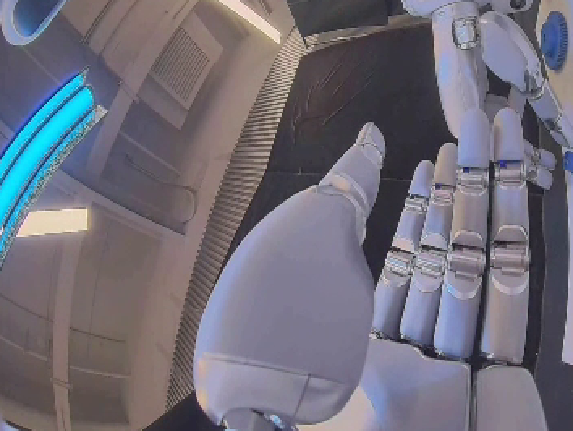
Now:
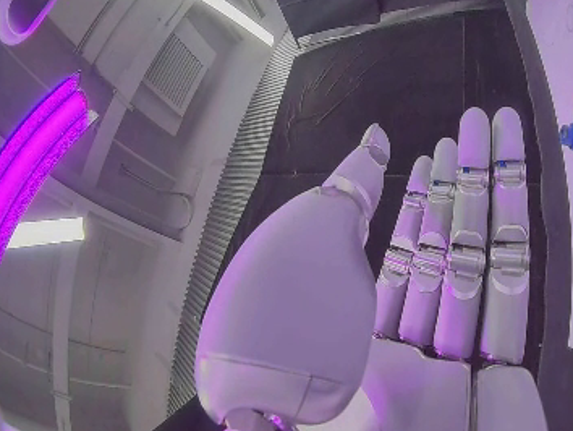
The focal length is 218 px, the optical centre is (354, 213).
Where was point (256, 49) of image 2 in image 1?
[263, 45]
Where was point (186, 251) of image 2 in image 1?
[190, 245]
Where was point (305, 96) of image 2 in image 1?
[311, 95]
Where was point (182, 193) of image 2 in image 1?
[186, 187]
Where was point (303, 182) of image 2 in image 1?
[307, 181]
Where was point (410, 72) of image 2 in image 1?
[417, 76]
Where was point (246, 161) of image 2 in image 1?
[252, 157]
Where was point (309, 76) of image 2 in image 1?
[316, 76]
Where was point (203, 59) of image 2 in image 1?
[209, 53]
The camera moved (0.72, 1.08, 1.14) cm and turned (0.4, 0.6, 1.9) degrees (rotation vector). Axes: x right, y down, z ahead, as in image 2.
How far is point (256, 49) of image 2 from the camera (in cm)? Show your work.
In image 1: (263, 45)
Lens distortion: too large to triangulate
Depth by eye: about 196.2 cm
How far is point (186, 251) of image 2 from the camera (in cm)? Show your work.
In image 1: (190, 245)
Lens distortion: too large to triangulate
Depth by eye: about 144.6 cm
